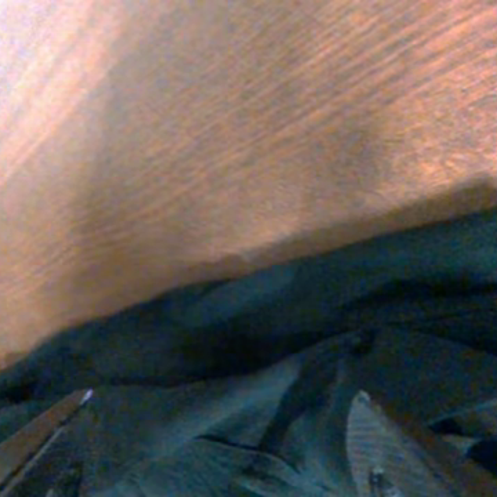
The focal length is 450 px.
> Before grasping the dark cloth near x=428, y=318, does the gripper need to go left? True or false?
False
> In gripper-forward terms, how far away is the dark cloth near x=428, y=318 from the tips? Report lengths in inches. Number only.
2.6
